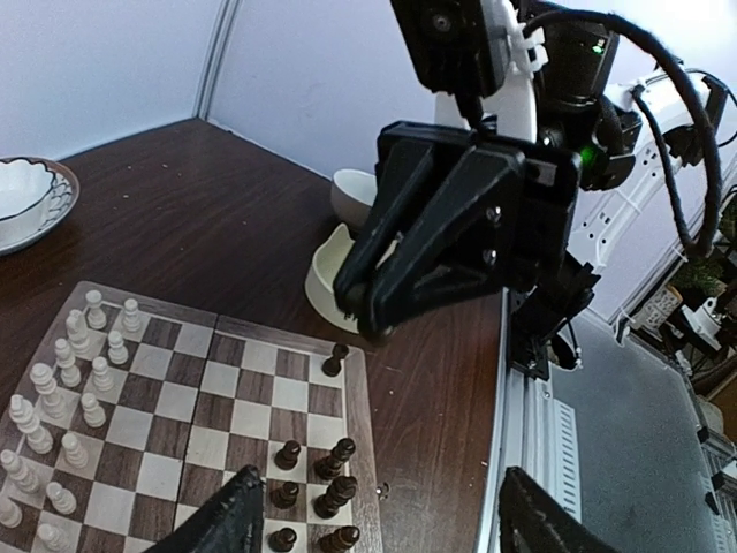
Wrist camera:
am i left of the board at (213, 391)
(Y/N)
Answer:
N
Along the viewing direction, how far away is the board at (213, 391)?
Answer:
10.8 inches
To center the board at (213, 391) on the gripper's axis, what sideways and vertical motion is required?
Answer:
5.1 inches left, 3.9 inches down
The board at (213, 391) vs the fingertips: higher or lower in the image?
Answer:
higher
